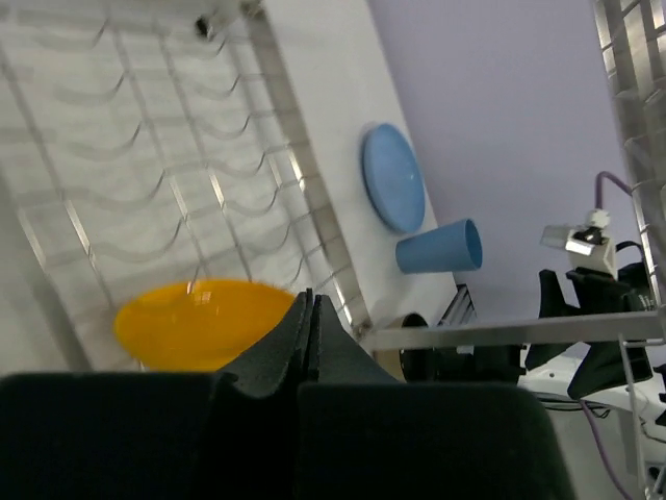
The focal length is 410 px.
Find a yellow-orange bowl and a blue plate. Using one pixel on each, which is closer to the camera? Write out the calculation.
Yellow-orange bowl: pixel (177, 330), depth ≈ 27.7 cm
Blue plate: pixel (391, 172), depth ≈ 73.7 cm
Compare the depths: 27.7 < 73.7
Answer: yellow-orange bowl
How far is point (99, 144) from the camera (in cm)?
30.0
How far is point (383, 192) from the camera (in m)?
0.70
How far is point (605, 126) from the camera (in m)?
0.74
